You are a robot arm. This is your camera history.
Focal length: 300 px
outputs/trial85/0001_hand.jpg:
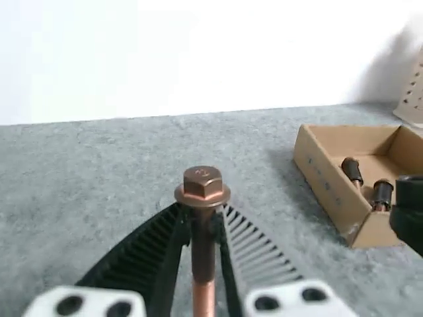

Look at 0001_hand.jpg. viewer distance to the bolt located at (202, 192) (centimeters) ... 11.0
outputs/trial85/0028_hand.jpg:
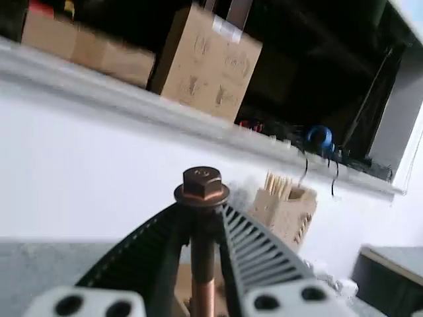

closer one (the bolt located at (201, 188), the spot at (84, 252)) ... bolt located at (201, 188)
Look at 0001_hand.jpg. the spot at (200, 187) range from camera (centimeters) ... 11.0
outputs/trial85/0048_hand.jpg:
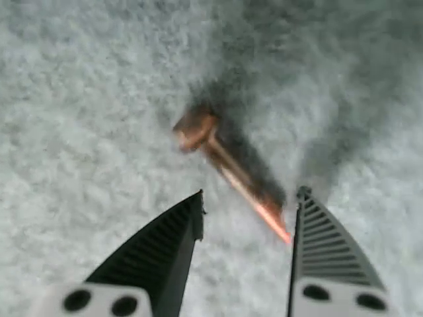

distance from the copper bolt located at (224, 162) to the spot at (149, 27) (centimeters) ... 6.1
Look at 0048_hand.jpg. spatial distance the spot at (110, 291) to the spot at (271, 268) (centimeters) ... 10.2
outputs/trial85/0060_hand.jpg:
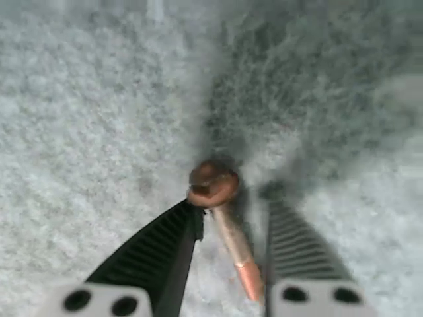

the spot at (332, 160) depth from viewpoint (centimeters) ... 10.9
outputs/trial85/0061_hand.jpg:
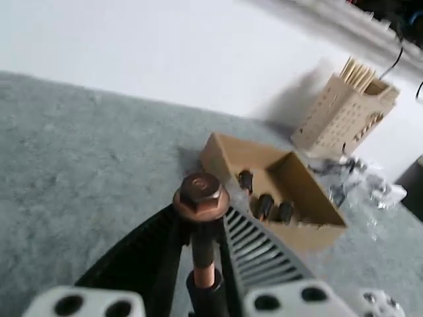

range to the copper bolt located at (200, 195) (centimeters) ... 11.5
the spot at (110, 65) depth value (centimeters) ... 45.0
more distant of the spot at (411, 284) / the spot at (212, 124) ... spot at (212, 124)
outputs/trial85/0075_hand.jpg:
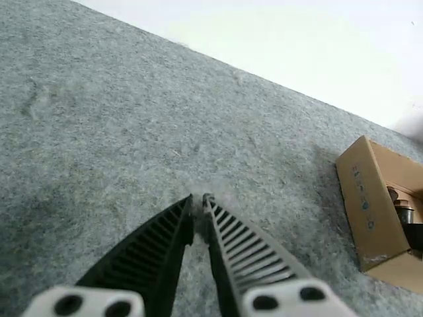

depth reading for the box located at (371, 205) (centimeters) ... 29.3
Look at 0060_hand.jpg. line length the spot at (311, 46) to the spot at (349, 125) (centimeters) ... 3.0
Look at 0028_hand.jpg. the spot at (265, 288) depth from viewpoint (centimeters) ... 7.8
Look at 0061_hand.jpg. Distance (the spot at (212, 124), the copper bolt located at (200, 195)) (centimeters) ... 40.2
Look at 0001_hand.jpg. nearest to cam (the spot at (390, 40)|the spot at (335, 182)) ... spot at (335, 182)
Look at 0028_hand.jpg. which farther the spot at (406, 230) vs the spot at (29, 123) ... spot at (406, 230)
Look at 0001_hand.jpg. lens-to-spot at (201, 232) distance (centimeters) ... 11.6
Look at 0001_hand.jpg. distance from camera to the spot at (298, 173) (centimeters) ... 37.2
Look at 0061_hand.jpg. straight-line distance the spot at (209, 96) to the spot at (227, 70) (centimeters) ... 5.9
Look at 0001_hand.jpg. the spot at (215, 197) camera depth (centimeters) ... 11.3
